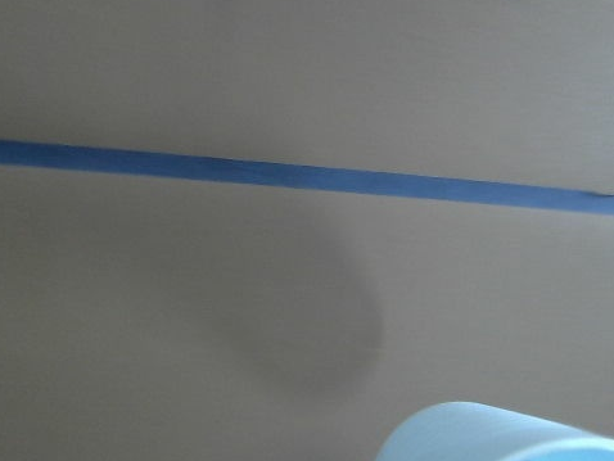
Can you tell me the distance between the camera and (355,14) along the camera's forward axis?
25.5 centimetres

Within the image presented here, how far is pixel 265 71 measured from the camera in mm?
251

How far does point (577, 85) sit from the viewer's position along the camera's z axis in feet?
0.875

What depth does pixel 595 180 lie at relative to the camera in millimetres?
269

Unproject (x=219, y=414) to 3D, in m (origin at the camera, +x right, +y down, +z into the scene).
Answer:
(-0.036, 0.076, 0.252)

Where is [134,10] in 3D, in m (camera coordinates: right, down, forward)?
(-0.070, -0.089, 0.245)

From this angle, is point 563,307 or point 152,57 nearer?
point 152,57

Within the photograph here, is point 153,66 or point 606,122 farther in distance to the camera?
point 606,122

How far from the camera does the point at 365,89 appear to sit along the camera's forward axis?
0.840ft

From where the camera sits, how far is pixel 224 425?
0.252 m

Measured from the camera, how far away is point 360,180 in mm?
257

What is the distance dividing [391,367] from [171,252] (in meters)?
0.106

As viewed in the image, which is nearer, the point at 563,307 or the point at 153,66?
the point at 153,66

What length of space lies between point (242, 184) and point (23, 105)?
0.091 m

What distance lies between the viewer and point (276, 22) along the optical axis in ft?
0.824

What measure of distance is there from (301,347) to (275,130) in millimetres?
93

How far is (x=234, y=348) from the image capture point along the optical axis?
252mm

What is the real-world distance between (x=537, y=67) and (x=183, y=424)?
219 mm

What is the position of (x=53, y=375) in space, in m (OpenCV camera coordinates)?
(-0.101, 0.058, 0.244)

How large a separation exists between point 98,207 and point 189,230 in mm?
37

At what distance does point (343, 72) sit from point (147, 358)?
14.5cm
